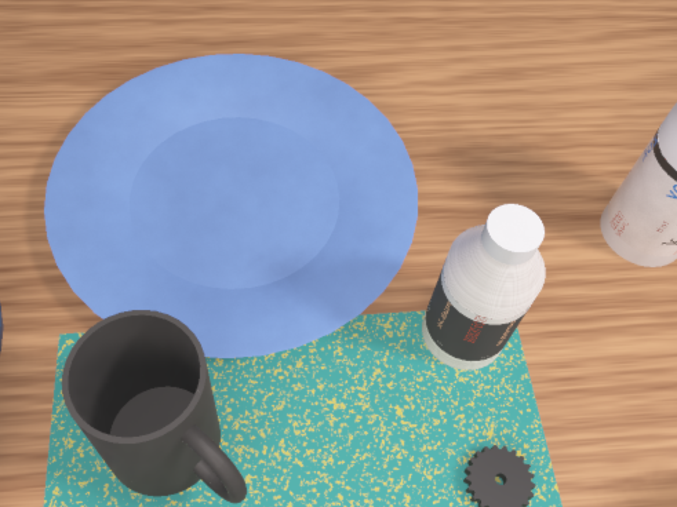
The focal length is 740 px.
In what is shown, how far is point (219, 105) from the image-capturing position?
22.73 inches

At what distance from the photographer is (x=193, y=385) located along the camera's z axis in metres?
0.442

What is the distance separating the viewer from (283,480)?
0.440 meters

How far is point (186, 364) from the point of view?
16.40 inches

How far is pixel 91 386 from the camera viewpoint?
0.394 metres

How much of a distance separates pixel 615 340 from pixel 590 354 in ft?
0.071

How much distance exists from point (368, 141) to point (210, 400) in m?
0.256

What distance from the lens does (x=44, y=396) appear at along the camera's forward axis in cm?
45.6

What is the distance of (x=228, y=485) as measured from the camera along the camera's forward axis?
1.188ft

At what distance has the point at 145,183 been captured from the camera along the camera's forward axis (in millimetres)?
538

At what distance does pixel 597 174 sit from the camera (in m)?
0.577

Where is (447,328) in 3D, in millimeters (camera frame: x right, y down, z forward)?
(66, 46, 452)

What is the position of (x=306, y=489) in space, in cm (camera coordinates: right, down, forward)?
(-1.9, 14.0, 43.8)

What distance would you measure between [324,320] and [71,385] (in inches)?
6.80

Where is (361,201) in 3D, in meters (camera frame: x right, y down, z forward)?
(0.017, -0.037, 0.537)
